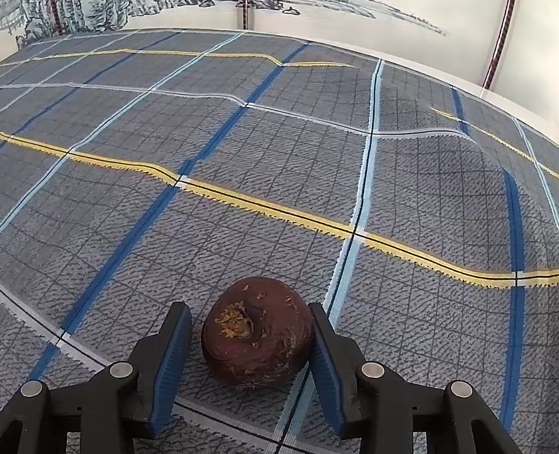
Operator: Between the dark maroon fruit seen at (259, 334) and the checked tabletop seen at (395, 190), what's closest to the camera? Return JSON.
Robot: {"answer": "dark maroon fruit"}
Operator: what is distance of the spot at pixel (191, 103) to the camera
Use centimetres. Return JSON.
Robot: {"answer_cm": 22.1}
Operator: Find the depth of the spot at pixel (106, 235). Use centimetres. Return JSON.
Robot: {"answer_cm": 12.9}
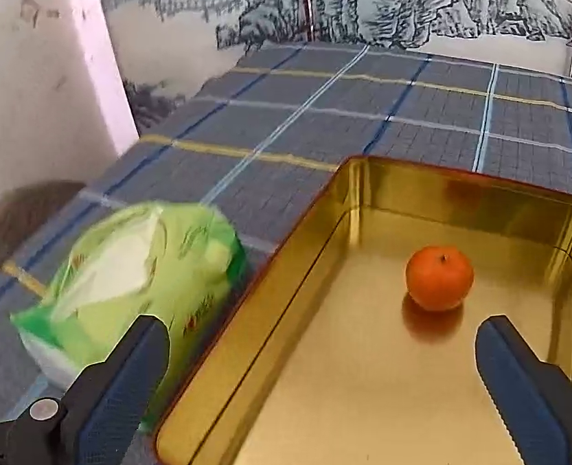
Operator: Between the spot at pixel (362, 139) and the spot at pixel (535, 271), what's closest to the camera? Return JSON.
Robot: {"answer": "spot at pixel (535, 271)"}
Operator: what is distance of the spot at pixel (55, 21) to the camera
Use centimetres. Return JSON.
Robot: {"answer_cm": 78.3}
Operator: Find the depth of the green packet seen at (140, 274). Use centimetres. Return JSON.
Robot: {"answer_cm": 21.6}
